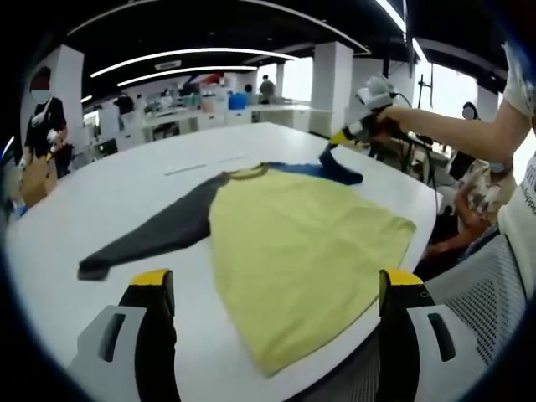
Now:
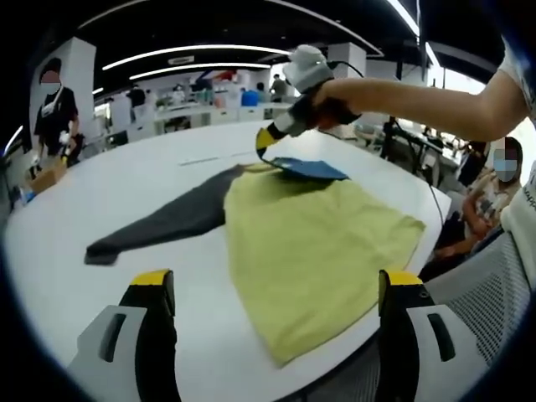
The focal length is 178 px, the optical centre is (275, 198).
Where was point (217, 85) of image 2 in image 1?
[204, 89]
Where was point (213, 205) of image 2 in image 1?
[199, 216]
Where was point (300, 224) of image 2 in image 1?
[286, 232]
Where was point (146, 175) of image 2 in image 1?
[133, 186]
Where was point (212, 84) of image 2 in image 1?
[199, 88]
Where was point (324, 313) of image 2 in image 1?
[312, 322]
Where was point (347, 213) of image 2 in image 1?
[335, 217]
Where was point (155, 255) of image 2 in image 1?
[144, 268]
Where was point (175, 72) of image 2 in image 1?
[162, 77]
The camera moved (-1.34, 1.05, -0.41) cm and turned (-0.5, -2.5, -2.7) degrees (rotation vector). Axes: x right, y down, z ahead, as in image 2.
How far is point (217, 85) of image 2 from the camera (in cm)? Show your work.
Match in image 1: (204, 89)
Lens distortion: too large to triangulate
Estimated depth ≈ 467.6 cm
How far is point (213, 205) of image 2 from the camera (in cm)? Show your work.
Match in image 1: (199, 216)
Lens distortion: small
Without the rotation = (199, 216) rotated by (0.5, 2.5, 2.7) degrees = (207, 211)
Shift in x = 207 − 213 = -6 px, too small to triangulate
Estimated depth ≈ 32.0 cm
